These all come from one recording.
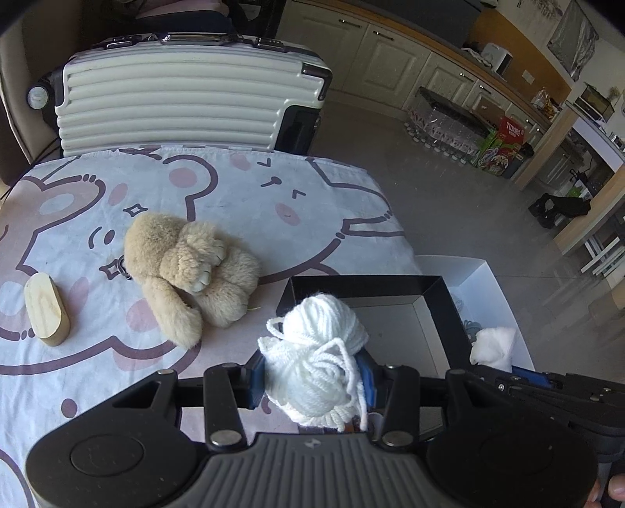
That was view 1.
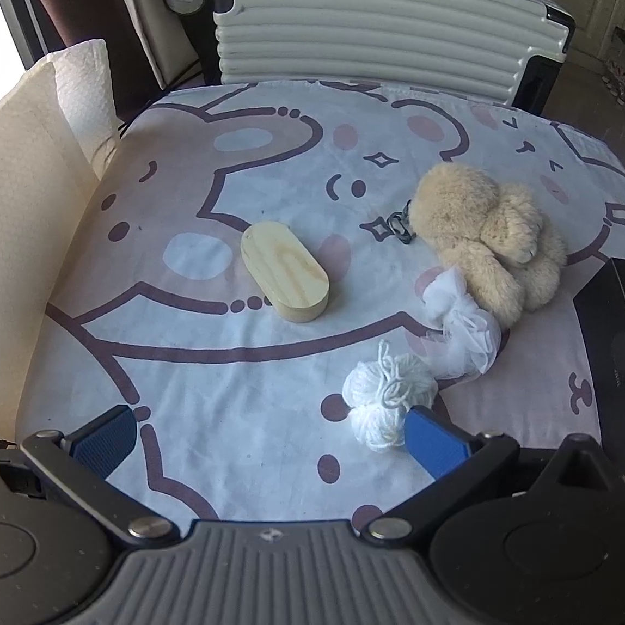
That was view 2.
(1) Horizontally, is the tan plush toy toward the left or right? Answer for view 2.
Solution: Right.
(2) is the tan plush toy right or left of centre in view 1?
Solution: Left.
